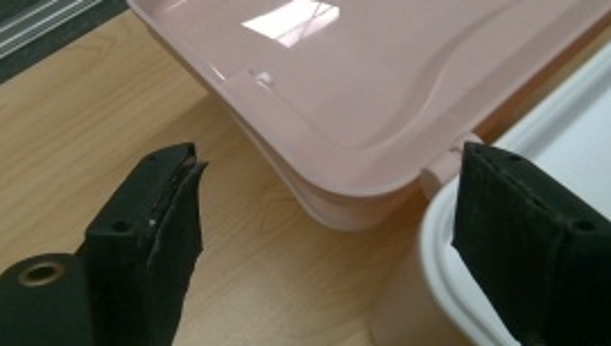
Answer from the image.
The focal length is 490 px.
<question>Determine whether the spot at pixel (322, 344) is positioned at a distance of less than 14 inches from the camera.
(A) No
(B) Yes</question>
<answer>(B)</answer>
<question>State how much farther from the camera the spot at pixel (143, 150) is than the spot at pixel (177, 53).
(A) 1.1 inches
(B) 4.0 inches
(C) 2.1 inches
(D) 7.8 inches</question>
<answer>(B)</answer>
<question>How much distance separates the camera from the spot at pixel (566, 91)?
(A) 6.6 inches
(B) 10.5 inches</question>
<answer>(A)</answer>
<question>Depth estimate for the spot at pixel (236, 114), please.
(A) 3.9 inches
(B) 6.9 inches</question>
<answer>(B)</answer>
